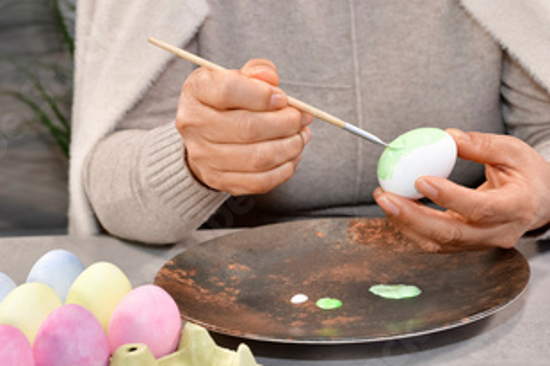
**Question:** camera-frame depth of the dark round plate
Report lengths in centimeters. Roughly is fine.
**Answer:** Somewhere near 93 cm.

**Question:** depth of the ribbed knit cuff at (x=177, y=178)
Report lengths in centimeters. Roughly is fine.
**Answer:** Somewhere near 101 cm.

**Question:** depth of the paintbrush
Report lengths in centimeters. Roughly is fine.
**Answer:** Somewhere near 91 cm.

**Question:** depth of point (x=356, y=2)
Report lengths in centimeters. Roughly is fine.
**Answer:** Somewhere near 116 cm.

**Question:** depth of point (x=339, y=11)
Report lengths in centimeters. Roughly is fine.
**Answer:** Somewhere near 116 cm.

